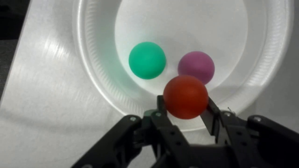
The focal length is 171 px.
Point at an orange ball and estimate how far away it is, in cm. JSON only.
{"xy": [185, 96], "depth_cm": 13.6}
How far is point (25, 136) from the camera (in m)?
0.22
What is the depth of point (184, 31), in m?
0.20
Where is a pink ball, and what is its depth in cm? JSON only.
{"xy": [196, 66], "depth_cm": 17.0}
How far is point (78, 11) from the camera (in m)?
0.16
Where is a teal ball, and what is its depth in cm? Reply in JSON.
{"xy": [147, 60], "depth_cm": 17.2}
